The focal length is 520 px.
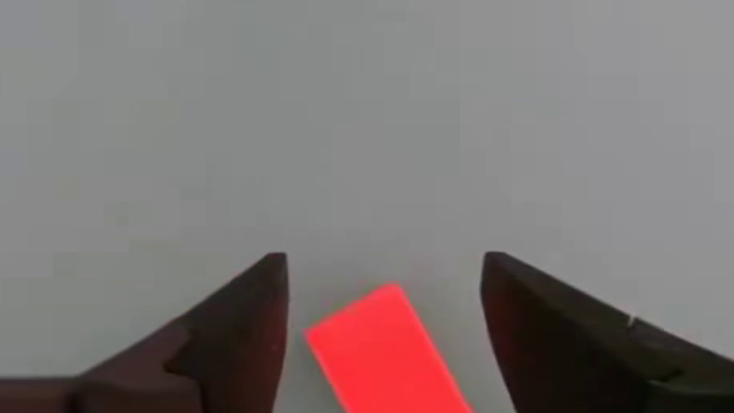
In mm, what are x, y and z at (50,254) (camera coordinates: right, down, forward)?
(-94, 14, 147)

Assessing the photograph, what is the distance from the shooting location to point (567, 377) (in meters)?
0.08

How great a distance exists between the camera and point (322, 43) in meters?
0.18

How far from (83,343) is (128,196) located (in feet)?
0.14

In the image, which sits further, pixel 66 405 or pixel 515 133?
pixel 515 133

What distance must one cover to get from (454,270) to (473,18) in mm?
91

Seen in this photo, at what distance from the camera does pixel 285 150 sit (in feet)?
0.54

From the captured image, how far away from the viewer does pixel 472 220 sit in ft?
0.56

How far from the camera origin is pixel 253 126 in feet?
0.54

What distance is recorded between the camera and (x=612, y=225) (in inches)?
6.94

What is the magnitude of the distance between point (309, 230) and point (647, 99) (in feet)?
0.43

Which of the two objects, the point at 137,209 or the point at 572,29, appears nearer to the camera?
the point at 137,209

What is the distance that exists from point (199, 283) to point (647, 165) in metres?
0.15

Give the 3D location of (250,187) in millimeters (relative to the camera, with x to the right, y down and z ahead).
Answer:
(-37, -6, 161)

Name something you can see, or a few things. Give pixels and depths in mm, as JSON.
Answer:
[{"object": "red block", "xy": [398, 389], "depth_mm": 134}]

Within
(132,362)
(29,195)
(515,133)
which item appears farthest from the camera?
(515,133)

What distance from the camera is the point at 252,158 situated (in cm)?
16.3

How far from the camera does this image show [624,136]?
0.605 feet
